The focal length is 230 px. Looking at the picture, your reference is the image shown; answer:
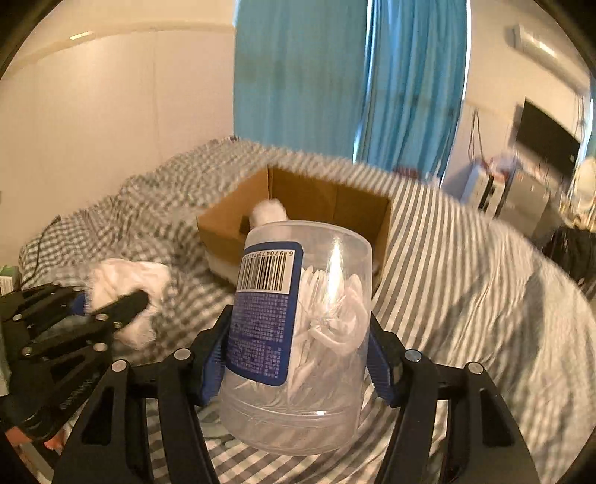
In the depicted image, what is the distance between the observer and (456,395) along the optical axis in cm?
5.7

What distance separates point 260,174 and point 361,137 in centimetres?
207.6

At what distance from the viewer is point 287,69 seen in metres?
0.914

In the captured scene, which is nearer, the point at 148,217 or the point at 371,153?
the point at 148,217

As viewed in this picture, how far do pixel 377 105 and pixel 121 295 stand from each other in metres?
2.323

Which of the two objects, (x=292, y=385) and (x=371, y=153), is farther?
(x=371, y=153)

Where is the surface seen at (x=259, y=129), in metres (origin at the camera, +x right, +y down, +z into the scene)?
(-0.186, -0.580, 0.995)

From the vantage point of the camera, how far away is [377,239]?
0.353 meters

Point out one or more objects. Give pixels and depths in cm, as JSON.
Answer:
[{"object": "blue label", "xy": [264, 329], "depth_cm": 8.2}]

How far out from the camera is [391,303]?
29.7cm

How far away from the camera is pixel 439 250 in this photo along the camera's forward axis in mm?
376

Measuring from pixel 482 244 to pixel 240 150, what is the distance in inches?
28.90

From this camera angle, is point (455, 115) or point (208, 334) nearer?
point (208, 334)

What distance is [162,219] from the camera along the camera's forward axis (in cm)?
35.5

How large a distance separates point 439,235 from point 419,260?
0.105 metres

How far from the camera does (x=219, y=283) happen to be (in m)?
0.312

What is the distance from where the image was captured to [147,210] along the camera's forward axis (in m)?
0.377

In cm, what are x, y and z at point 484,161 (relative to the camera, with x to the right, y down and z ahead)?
(155.3, -73.9, 133.3)
